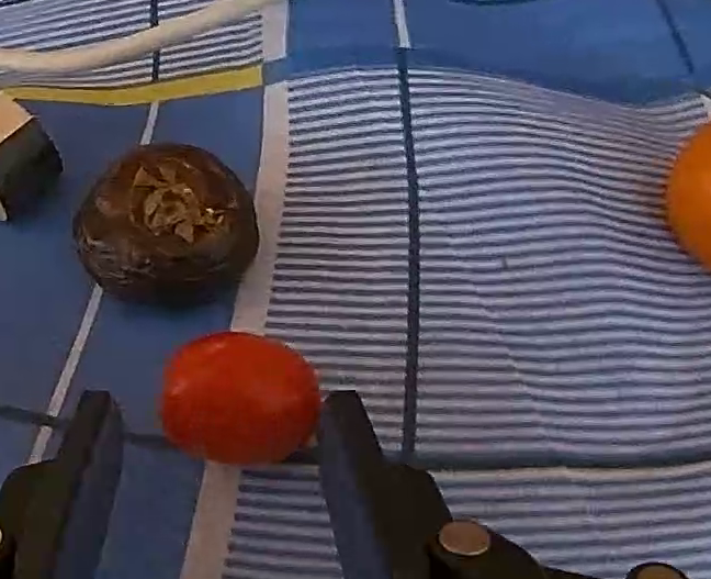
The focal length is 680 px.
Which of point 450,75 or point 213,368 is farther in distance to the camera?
point 450,75

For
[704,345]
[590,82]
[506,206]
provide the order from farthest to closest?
[590,82], [506,206], [704,345]

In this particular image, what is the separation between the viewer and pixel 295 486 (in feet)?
0.428

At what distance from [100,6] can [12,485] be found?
173 mm

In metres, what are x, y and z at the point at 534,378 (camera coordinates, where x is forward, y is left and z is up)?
(0.140, -0.039, -0.019)

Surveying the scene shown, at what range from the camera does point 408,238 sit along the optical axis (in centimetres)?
16.0

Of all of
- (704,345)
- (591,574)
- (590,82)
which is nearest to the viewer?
(591,574)

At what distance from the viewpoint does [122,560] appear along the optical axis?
0.397ft

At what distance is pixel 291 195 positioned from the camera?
16.9 centimetres

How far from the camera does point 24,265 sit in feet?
0.529

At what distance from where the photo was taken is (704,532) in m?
0.119

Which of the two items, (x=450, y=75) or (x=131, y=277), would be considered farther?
(x=450, y=75)

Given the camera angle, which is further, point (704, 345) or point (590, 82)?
point (590, 82)

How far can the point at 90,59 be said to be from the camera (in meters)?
0.168

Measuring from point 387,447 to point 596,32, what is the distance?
0.473 feet

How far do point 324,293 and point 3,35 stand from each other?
0.496 ft

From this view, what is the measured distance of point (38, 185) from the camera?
0.168 metres

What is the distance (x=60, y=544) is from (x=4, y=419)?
0.076 metres

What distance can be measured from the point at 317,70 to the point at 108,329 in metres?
0.092

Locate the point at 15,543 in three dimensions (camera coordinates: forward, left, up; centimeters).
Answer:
(7.3, 4.1, -3.3)

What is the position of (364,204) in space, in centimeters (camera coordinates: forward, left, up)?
(16.6, -0.2, 2.1)

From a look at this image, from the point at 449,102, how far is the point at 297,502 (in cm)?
10.9

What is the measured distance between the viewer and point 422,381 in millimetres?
142
